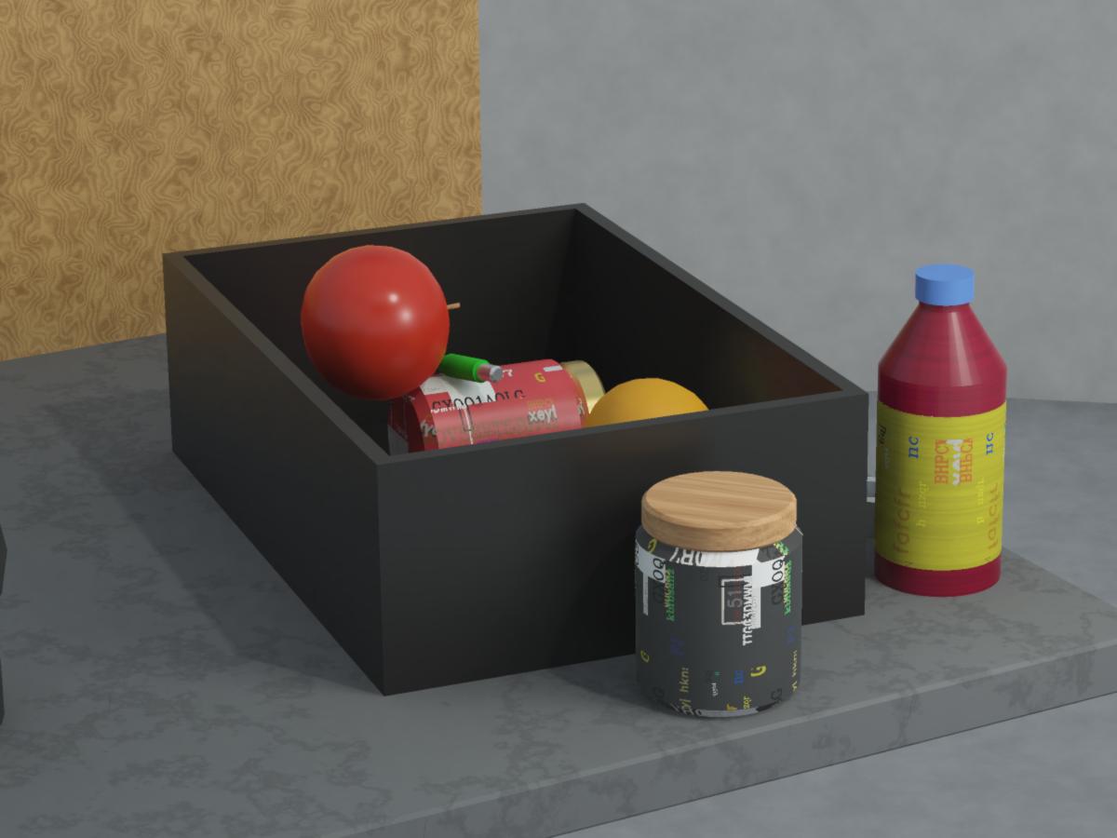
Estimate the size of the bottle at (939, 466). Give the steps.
Physical span ≈ 17.2 cm
Opposite edges: (936, 596), (945, 265)
Span in the image = √((945 - 936)² + (596 - 265)²) = 331 px
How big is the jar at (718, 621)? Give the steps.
Physical span ≈ 12.0 cm
Opposite edges: (718, 471), (718, 716)
Span in the image = 716 - 471 = 245 px
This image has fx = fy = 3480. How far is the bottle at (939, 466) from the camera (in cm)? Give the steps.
Depth = focal length × physical span / span in the image = 3480 × 17.2 / 331 = 180.8 cm
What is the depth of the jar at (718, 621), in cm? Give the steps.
Depth = focal length × physical span / span in the image = 3480 × 12.0 / 245 = 170.4 cm
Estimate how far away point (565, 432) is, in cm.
169.1
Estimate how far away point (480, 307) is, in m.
2.059
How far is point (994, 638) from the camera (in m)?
1.750
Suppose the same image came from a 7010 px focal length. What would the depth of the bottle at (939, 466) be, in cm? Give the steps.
Depth = focal length × physical span / span in the image = 7010 × 17.2 / 331 = 364.3 cm
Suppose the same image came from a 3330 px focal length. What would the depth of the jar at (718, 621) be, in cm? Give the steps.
Depth = focal length × physical span / span in the image = 3330 × 12.0 / 245 = 163.1 cm
